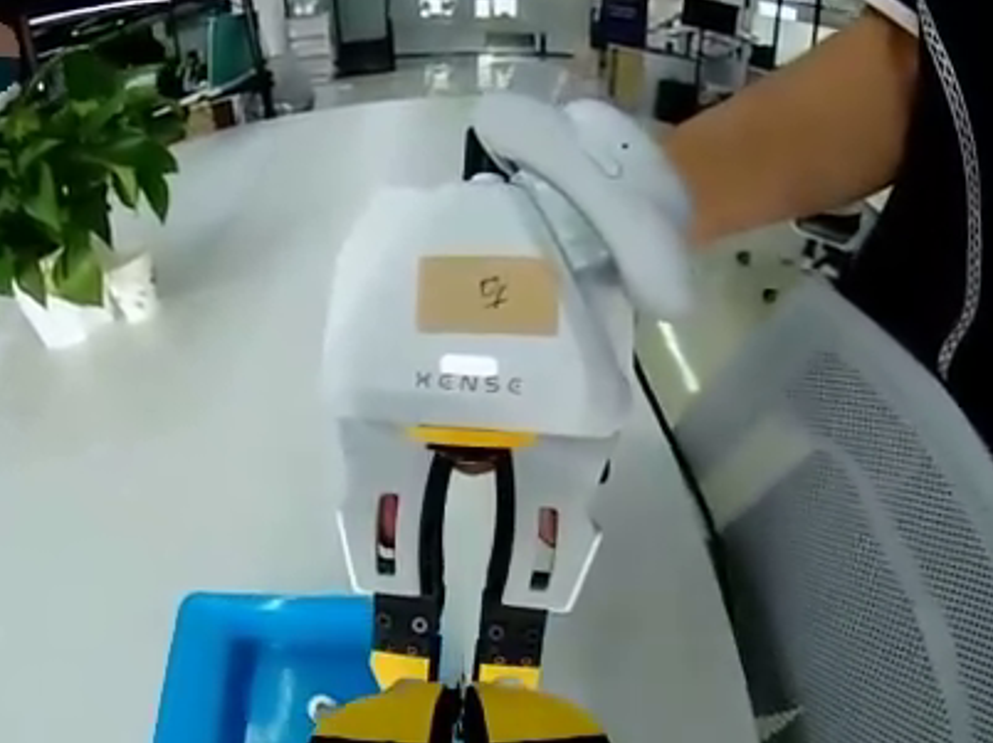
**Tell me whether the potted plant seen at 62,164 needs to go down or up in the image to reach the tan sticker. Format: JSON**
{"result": "down"}

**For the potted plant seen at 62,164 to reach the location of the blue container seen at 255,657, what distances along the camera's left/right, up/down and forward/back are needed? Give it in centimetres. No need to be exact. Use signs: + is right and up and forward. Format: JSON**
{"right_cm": 26, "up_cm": -39, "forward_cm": -7}

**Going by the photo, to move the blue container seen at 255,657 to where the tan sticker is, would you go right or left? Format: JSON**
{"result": "right"}

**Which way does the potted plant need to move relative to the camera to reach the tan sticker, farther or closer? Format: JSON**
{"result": "closer"}

